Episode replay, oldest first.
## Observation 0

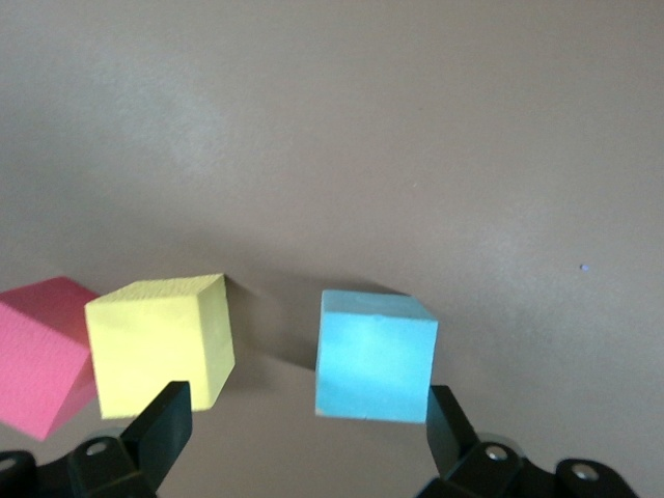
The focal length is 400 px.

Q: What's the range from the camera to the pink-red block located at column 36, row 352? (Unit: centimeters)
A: 21.1 centimetres
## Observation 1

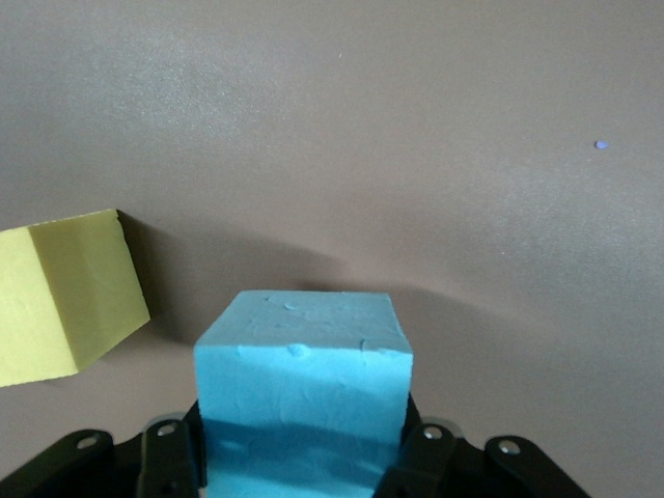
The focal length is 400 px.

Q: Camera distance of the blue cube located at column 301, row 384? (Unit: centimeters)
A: 11.2 centimetres
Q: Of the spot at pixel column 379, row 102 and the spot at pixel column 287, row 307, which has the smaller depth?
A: The spot at pixel column 287, row 307
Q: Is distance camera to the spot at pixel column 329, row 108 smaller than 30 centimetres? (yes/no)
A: Yes
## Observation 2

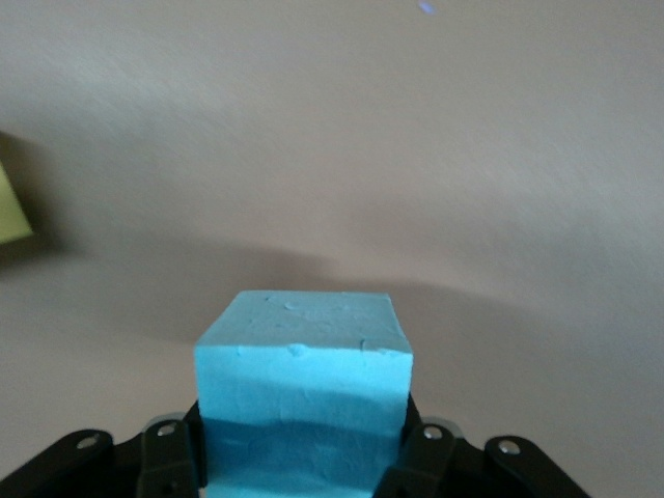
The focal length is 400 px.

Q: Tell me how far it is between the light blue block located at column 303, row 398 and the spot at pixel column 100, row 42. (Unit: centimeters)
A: 21.0 centimetres
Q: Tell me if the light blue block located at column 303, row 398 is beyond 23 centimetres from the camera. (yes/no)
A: No
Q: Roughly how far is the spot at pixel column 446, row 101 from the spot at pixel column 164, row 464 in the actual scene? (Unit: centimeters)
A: 19.8 centimetres
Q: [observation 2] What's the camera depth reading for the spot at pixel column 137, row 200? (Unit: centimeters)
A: 22.5 centimetres
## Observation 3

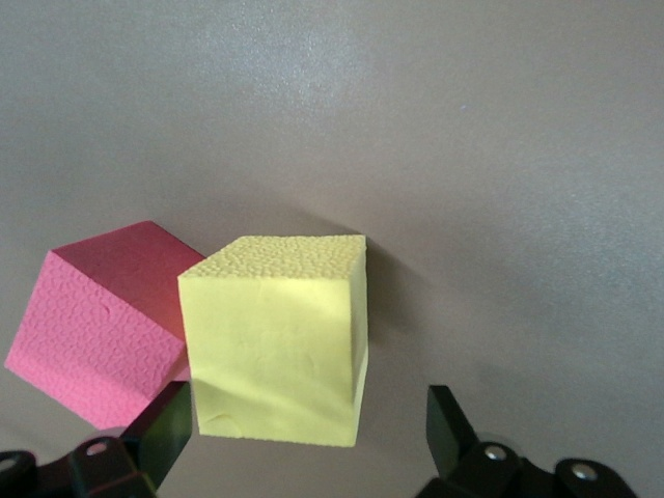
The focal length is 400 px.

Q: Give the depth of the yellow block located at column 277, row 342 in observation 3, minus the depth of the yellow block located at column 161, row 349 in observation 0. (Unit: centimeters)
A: -7.6 centimetres
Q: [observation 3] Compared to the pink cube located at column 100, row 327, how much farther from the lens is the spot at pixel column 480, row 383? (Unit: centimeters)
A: 4.6 centimetres
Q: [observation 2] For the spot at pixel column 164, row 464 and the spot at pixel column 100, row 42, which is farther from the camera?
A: The spot at pixel column 100, row 42
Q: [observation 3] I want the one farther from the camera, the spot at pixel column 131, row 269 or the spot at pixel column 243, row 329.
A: The spot at pixel column 131, row 269
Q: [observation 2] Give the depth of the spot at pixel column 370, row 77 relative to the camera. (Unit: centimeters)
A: 20.6 centimetres
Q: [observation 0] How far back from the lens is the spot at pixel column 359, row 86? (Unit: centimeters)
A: 25.6 centimetres
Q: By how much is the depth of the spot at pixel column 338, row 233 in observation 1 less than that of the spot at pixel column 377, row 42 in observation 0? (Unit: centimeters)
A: 4.5 centimetres
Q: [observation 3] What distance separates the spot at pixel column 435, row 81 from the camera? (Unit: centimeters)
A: 16.1 centimetres
